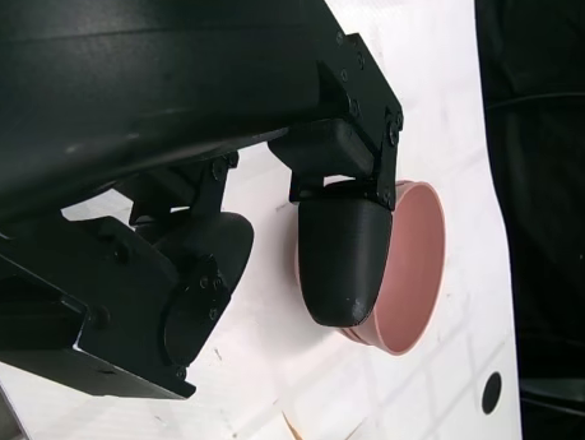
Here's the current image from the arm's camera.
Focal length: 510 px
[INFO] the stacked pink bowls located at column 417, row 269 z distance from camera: 39.8 cm
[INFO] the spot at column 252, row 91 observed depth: 8.4 cm
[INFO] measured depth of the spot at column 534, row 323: 101.8 cm
